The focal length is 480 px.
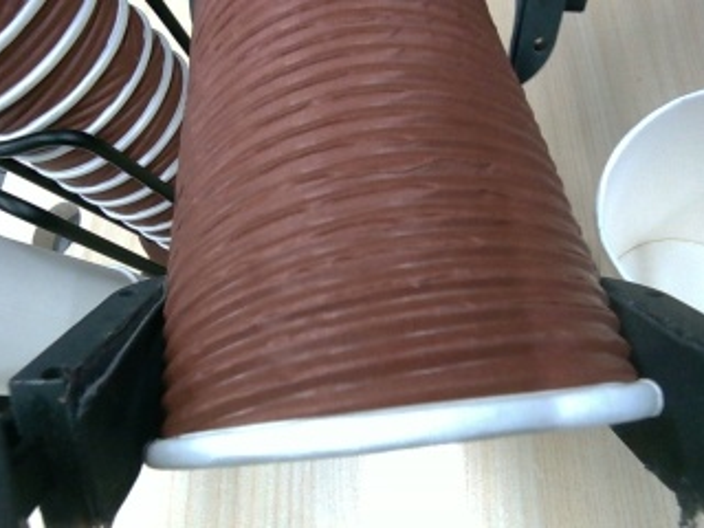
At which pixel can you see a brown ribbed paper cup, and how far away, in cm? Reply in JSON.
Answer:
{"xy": [372, 210], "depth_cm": 6.2}

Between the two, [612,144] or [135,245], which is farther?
[135,245]

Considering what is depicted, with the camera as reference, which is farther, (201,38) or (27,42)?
(27,42)

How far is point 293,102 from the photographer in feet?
0.235

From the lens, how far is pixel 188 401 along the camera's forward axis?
6.6 centimetres

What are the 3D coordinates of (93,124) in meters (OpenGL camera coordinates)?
(-0.104, 0.056, -0.190)

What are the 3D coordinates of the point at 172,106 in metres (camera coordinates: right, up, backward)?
(-0.081, 0.071, -0.213)

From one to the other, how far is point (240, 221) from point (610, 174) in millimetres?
114

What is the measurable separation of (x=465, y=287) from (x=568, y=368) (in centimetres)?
1.7

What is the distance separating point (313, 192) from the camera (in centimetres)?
6.5

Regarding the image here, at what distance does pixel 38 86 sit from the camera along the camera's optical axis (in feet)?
0.561

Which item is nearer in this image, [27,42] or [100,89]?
[27,42]

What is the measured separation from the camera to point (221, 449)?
58 mm

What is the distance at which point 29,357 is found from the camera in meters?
0.175

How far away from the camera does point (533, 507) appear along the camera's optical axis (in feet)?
0.633

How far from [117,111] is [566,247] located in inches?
7.27

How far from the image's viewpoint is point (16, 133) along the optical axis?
0.597 ft
